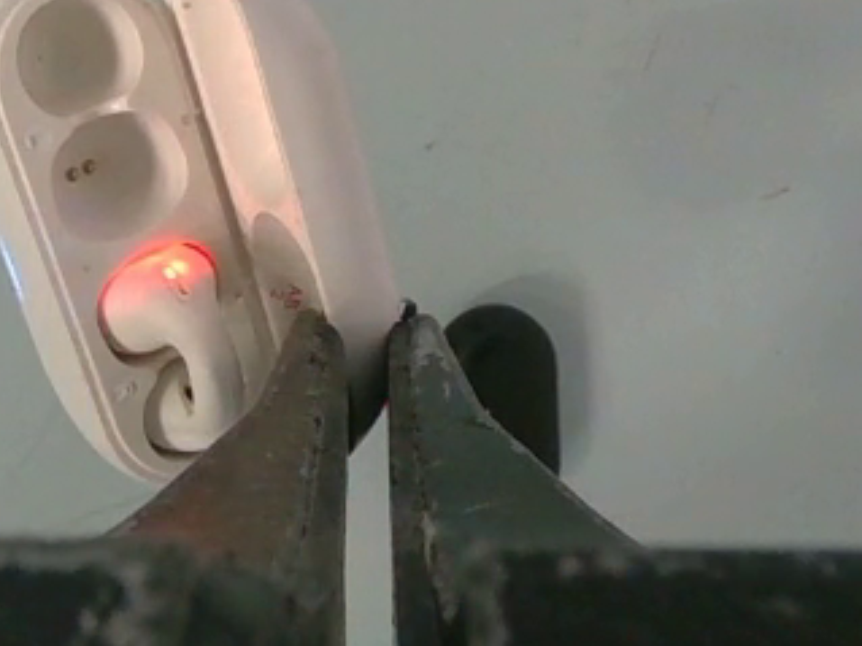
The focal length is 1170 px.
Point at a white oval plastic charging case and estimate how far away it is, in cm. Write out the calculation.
Pixel: (155, 131)
Edges: (5, 255), (351, 124)
Size in pixels = √((351 − 5)² + (255 − 124)²) = 370 px
True size ≈ 4.3 cm
Depth = focal length × true size / size in pixels = 1170 × 4.3 / 370 = 13.6 cm
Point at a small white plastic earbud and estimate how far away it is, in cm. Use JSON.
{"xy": [155, 306], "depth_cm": 13.7}
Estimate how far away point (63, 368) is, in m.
0.139
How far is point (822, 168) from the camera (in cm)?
40.4
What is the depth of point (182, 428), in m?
0.143
